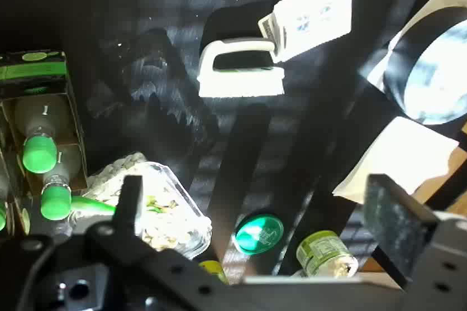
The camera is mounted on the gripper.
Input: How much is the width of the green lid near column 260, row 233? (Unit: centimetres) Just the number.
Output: 8.5
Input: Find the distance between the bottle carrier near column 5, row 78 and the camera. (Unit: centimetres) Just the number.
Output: 40.1
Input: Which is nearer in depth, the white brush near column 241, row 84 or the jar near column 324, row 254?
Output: white brush
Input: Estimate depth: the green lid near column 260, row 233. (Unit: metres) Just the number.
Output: 0.703
